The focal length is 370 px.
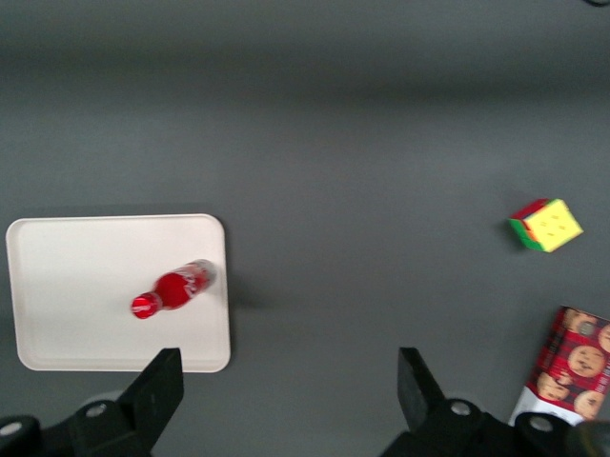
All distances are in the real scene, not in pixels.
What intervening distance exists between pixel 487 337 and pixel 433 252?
0.542 ft

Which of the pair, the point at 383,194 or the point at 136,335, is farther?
the point at 136,335

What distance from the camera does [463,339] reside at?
1.939ft

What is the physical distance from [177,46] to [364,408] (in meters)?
0.667

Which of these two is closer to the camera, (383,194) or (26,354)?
(383,194)

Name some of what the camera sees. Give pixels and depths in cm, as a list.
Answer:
- red cookie box (571, 366): 54.3 cm

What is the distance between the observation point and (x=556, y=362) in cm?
54.5

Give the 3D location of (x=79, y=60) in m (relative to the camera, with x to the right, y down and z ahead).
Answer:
(-0.374, -0.275, 0.591)

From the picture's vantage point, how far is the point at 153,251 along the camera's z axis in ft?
2.002

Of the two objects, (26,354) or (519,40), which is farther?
(26,354)

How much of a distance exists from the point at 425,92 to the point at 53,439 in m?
0.589

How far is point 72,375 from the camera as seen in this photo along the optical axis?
64.2 cm

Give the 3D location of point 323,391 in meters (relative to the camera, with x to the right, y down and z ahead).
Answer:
(0.024, 0.274, 0.615)

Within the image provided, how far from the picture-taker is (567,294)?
57.4 cm

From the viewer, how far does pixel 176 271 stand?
0.519 metres

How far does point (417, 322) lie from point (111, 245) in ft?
1.721

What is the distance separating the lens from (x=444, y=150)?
1.860 ft

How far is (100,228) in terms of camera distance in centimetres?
61.3
